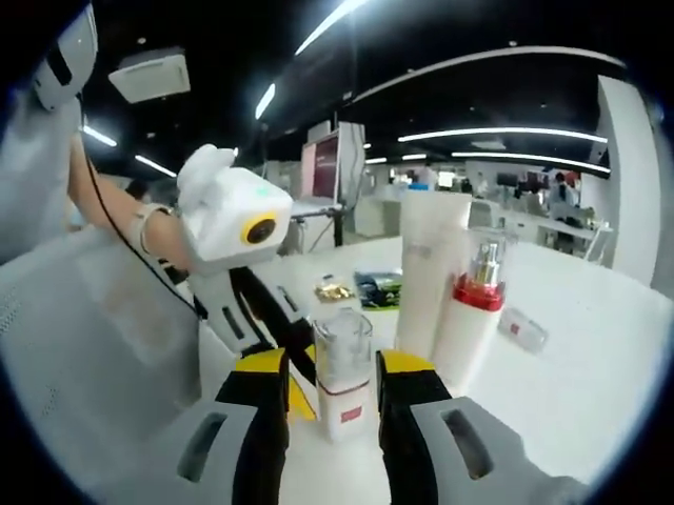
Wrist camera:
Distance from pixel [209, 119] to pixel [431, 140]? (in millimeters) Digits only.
4671
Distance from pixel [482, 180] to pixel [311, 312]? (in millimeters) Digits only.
5259
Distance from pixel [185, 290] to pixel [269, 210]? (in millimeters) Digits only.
408
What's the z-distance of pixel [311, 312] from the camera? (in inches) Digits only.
13.5
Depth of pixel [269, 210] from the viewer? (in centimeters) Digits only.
13.4
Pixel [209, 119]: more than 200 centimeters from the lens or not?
yes
